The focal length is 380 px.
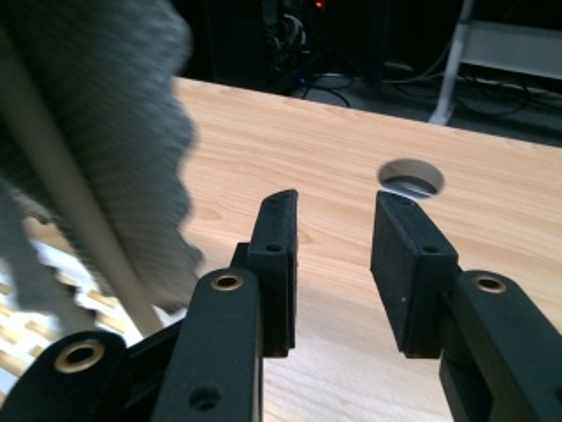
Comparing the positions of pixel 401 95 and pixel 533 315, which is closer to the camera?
pixel 533 315

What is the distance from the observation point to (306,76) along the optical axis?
5.752ft

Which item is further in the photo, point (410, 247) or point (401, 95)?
point (401, 95)

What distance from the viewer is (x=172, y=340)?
0.07m

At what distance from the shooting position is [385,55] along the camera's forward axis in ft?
4.41

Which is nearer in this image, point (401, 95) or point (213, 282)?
point (213, 282)

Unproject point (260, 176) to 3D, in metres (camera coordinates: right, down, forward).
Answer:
(-0.015, -0.027, 0.298)

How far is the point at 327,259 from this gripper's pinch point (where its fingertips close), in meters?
0.12

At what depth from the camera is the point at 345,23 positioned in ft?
5.44

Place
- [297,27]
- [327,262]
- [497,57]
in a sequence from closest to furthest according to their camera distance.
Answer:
[327,262] < [497,57] < [297,27]

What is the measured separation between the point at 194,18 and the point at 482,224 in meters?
1.42

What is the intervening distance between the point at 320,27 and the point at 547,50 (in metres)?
0.97

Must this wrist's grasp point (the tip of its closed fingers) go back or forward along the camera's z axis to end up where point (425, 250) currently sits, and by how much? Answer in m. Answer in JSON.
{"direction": "back", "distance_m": 0.035}

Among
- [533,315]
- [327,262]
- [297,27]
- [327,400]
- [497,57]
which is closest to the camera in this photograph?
[533,315]

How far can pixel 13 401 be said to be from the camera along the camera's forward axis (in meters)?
0.05

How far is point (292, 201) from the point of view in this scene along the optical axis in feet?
0.34

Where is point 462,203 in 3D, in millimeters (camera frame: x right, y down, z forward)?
(127, -6, 259)

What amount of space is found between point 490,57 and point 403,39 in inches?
21.03

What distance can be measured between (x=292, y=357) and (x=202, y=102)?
11.27 inches

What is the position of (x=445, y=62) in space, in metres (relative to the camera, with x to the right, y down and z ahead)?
(0.720, -0.650, 1.621)

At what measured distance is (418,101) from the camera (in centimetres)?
161.0

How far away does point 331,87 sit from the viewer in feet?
5.81

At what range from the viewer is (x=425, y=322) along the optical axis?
0.258ft

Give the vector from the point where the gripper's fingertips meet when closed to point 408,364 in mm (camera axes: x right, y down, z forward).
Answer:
(46, 66, 69)

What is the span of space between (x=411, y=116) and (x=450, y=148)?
4.348 ft

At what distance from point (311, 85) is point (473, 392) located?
1835 millimetres

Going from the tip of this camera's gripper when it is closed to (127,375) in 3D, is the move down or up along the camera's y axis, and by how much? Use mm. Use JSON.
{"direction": "down", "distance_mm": 17}
